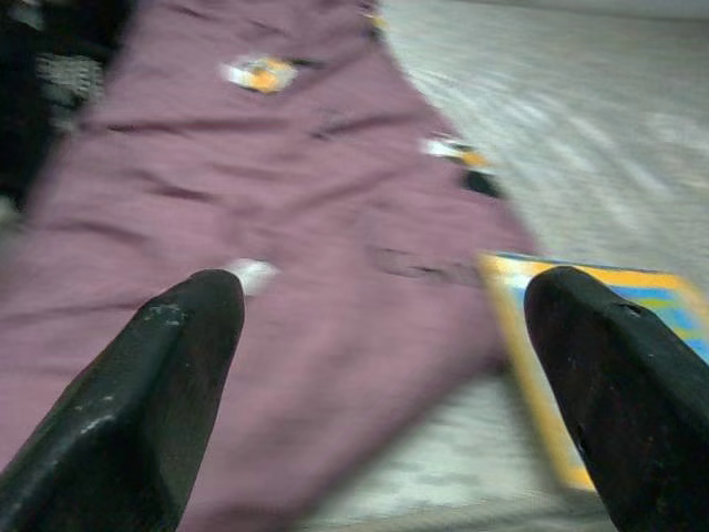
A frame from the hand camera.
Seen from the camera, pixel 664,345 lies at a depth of 6.5 cm.
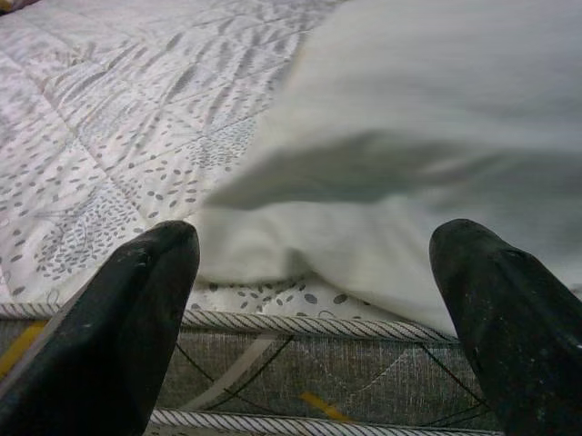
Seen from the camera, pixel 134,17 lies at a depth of 77.4 cm.
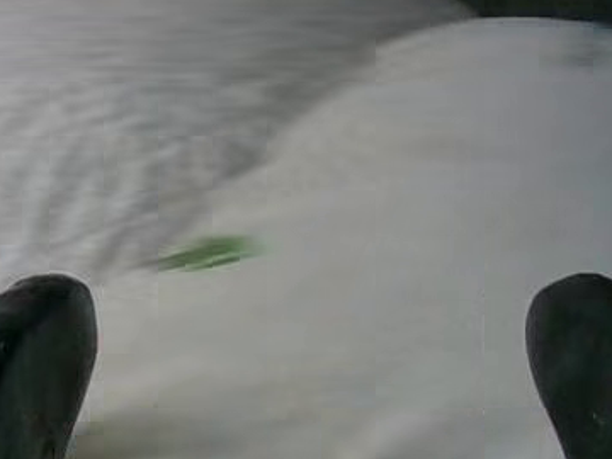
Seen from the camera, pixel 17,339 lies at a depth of 7.3 cm.
